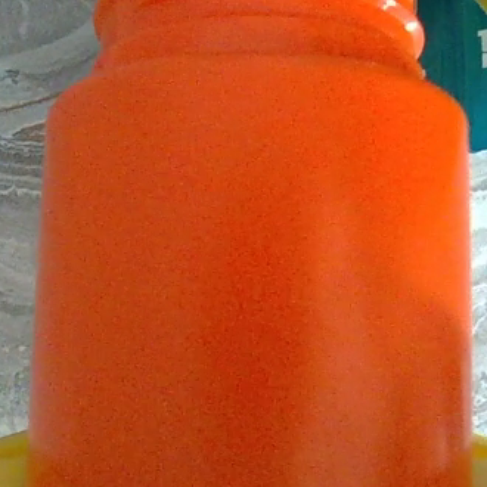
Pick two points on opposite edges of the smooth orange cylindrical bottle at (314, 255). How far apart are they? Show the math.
Real size ≈ 4.9 cm
Edge pixels: (40, 255), (468, 255)
Size in pixels = 468 − 40 = 428 px
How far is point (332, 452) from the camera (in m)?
0.054
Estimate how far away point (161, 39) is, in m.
0.062
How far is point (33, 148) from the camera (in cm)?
11.3
